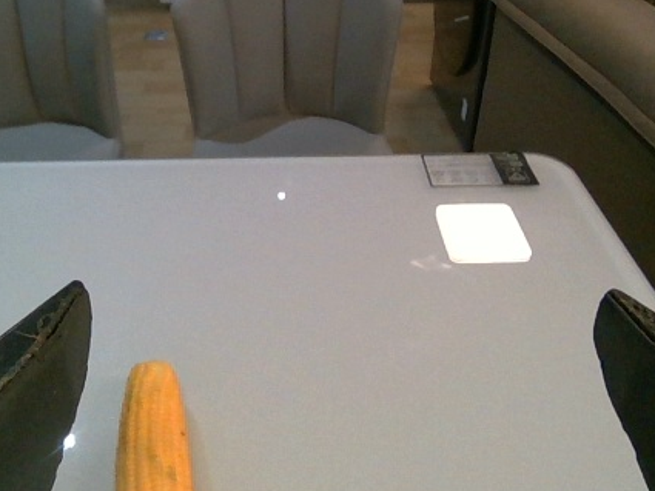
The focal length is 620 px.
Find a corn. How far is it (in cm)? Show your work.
Location: (154, 457)
Opposite edges: (117, 446), (190, 446)
Size in the image = 190 - 117 = 73 px
Real size ≈ 4.7 cm
Depth = focal length · real size / size in the image = 620 · 4.7 / 73 = 39.9 cm
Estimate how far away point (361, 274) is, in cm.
63.6
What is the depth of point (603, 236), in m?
0.69
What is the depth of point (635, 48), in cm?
115.7
